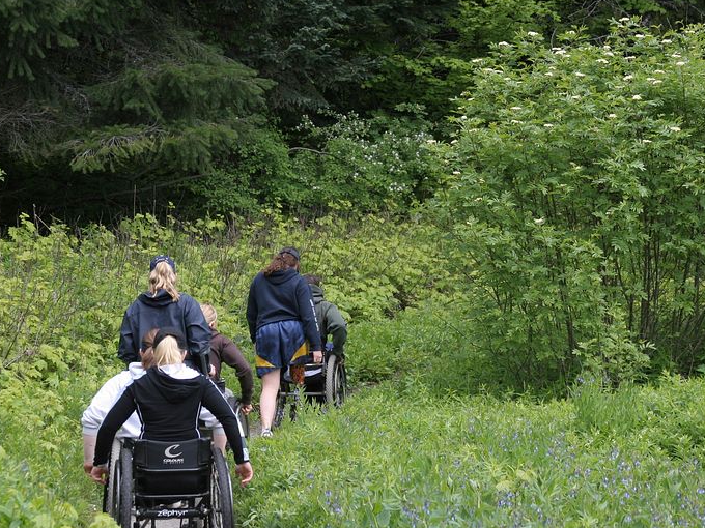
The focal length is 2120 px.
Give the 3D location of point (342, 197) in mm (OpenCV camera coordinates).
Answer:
(-207, -1403, 44445)

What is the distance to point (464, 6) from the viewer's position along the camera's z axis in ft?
167

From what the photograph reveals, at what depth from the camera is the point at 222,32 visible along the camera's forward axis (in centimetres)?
4376

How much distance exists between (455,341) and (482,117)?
4.08 metres

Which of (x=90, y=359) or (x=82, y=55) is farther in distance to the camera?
(x=82, y=55)

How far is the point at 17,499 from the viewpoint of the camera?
32.9 feet

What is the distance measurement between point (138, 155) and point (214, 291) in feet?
20.7

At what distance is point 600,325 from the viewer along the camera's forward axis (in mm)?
19277

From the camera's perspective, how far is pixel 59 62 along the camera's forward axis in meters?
37.3

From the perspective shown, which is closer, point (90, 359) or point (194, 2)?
point (90, 359)

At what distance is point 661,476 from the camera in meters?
11.7

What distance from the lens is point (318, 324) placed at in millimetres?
20096

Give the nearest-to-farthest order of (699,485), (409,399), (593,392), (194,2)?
(699,485), (593,392), (409,399), (194,2)

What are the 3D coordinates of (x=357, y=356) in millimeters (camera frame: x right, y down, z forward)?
(59, 1178, 26888)

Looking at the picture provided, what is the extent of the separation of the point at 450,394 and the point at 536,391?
2.84ft

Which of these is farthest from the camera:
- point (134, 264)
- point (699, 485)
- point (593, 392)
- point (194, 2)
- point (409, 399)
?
point (194, 2)

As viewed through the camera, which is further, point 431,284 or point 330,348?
point 431,284

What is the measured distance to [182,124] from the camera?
116ft

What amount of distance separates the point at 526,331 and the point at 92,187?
22363 mm

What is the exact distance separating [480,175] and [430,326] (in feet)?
27.4

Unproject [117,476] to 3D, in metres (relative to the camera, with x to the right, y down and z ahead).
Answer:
(-1.32, 1.19, 11.88)

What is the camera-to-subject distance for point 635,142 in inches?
771

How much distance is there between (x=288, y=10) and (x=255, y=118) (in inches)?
262
